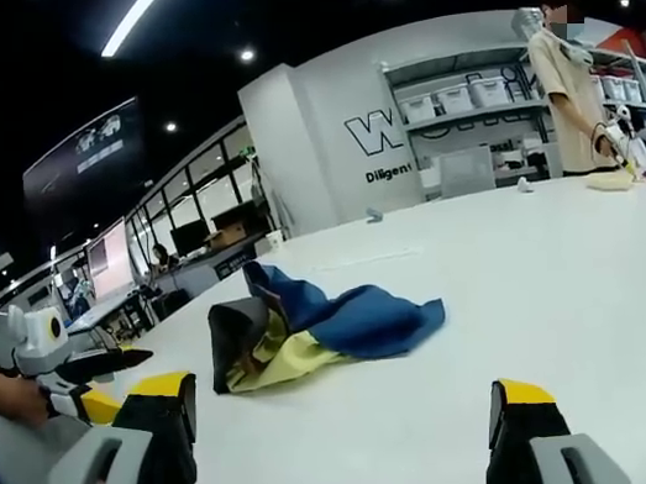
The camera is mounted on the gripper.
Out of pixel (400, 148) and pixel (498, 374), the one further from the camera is pixel (400, 148).
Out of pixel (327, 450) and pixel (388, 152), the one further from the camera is pixel (388, 152).
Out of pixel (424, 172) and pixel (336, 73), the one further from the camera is pixel (336, 73).
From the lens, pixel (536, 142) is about 1.65 m away.
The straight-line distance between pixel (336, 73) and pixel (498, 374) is 3.18 m.
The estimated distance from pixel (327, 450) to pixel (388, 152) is 2.82 m.
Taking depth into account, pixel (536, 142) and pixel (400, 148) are 1.43 m apart.
